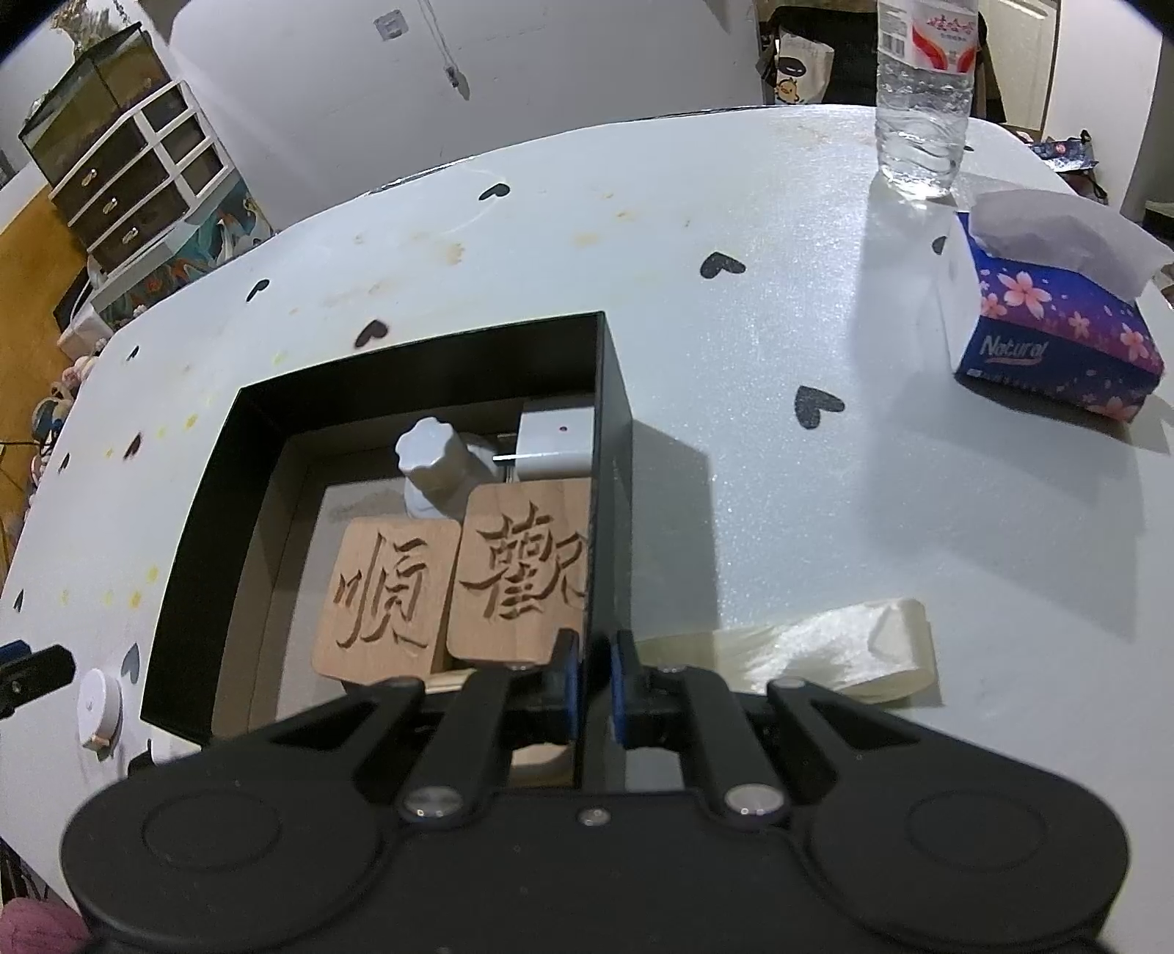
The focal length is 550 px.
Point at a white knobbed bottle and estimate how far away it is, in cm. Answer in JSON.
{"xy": [434, 459], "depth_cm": 22.1}
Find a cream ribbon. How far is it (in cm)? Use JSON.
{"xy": [822, 650], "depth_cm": 17.5}
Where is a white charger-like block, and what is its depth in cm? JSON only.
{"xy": [555, 441], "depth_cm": 22.2}
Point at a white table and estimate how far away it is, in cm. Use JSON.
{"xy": [734, 294], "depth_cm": 28.1}
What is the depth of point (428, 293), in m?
0.345
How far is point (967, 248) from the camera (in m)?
0.200
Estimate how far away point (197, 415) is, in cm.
35.8
